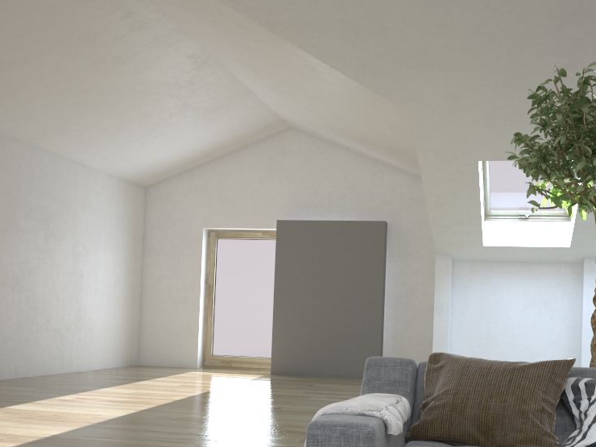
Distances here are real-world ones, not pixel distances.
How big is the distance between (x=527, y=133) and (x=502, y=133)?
224 mm

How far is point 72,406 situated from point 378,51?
13.1 feet

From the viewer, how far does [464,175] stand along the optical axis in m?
7.46

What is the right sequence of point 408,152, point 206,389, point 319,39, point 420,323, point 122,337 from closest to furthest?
point 319,39 → point 206,389 → point 408,152 → point 420,323 → point 122,337

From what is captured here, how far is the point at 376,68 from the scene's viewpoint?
629cm

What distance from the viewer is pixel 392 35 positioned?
5.92m

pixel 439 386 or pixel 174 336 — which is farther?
pixel 174 336

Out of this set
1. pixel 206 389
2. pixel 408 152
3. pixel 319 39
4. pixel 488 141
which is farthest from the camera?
pixel 408 152

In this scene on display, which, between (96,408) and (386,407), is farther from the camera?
(96,408)

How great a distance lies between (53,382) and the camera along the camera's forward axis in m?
8.21

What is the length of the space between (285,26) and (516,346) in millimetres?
5090

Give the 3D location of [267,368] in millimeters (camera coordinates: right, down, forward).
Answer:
(-464, 2204, 10823)

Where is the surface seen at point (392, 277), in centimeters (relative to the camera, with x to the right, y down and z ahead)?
(137, 78, 1027)

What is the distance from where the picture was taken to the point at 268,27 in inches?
240

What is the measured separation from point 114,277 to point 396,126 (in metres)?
5.14

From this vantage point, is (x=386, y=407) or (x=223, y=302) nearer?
(x=386, y=407)

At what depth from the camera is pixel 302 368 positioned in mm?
10149

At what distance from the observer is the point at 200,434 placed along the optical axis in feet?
16.2

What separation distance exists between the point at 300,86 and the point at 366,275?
328cm

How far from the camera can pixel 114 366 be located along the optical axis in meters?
10.6

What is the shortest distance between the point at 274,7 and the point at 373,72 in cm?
101

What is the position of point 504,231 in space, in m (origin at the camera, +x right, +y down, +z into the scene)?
(2.55, 0.09, 8.69)

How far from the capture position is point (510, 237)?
866 cm
